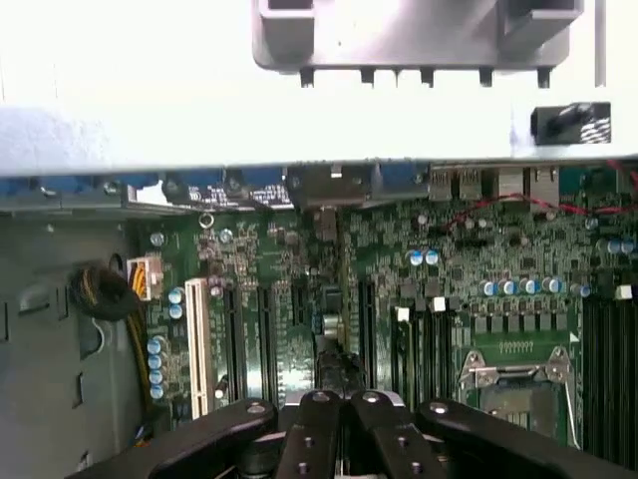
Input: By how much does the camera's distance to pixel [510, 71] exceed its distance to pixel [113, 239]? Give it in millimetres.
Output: 41 millimeters
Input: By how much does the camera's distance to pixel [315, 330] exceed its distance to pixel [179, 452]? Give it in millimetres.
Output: 160 millimeters
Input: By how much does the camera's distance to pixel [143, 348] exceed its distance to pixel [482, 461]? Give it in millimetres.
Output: 147 millimeters
